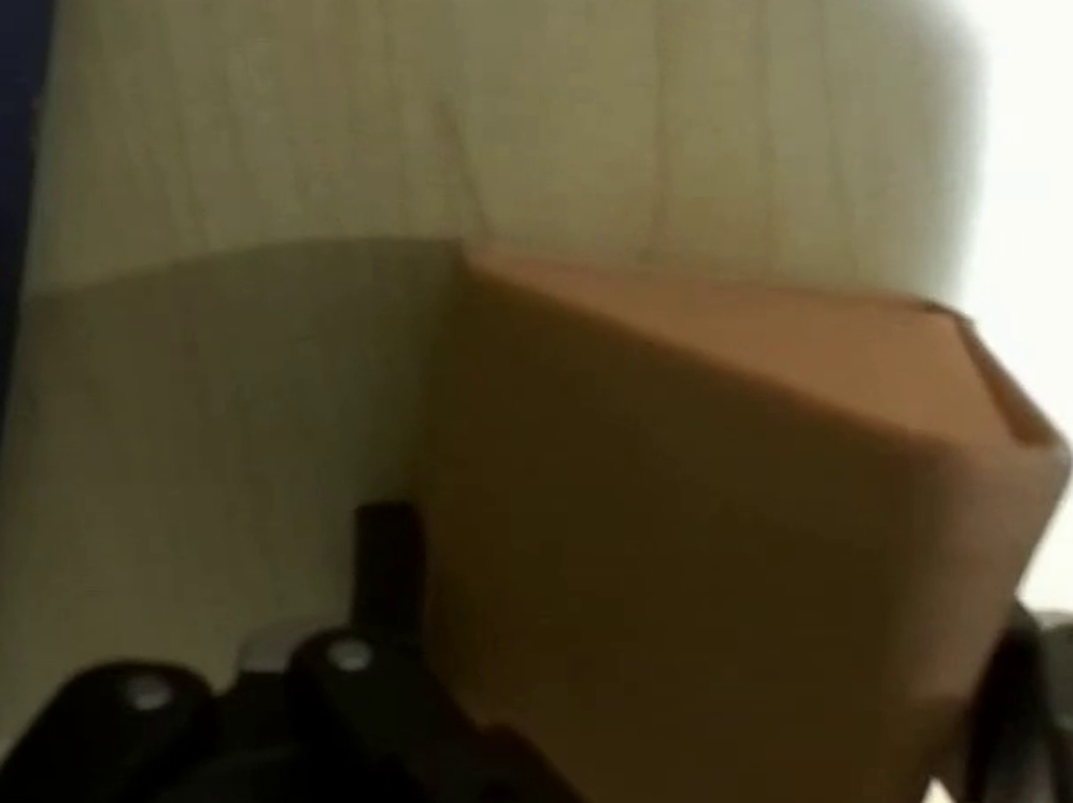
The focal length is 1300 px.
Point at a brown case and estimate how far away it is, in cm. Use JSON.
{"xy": [747, 465], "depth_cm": 12.2}
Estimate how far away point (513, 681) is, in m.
0.143
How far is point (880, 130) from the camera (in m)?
0.161
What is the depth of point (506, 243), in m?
0.163
